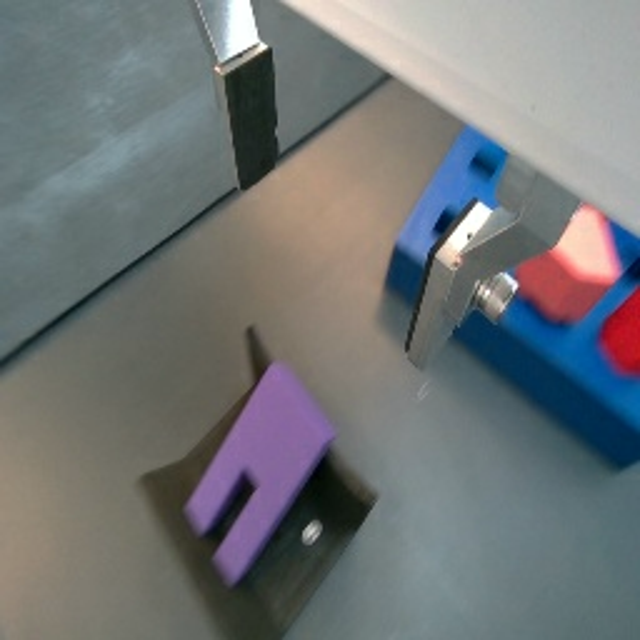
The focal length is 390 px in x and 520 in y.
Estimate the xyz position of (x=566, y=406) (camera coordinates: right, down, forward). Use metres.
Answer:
(0.207, 0.053, 0.315)

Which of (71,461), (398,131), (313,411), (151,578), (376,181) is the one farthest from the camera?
(398,131)

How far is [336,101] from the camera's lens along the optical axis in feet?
1.53

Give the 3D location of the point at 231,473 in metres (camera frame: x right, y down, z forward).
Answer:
(-0.054, 0.077, 0.259)

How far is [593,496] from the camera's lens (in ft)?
1.02

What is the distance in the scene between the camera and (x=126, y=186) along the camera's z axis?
0.36 m

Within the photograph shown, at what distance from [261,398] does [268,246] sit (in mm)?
169

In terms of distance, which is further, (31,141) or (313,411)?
(31,141)

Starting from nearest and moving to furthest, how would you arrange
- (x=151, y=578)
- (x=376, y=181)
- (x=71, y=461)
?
1. (x=151, y=578)
2. (x=71, y=461)
3. (x=376, y=181)

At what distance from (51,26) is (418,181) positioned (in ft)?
1.20

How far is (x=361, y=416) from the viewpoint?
0.33m

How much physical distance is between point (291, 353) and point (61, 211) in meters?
0.22

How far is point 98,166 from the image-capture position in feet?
1.15

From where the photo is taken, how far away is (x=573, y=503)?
12.07 inches

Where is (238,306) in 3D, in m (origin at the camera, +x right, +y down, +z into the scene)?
(-0.069, -0.010, 0.363)

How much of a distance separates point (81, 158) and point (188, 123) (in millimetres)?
100

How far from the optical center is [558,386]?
0.31 metres

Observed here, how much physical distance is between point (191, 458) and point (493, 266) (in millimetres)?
261

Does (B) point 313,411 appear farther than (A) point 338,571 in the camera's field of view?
No

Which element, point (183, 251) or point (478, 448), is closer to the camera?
point (478, 448)

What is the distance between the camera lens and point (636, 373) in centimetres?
29.4

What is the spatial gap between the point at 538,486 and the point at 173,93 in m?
0.42

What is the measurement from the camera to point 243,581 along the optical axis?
264 millimetres
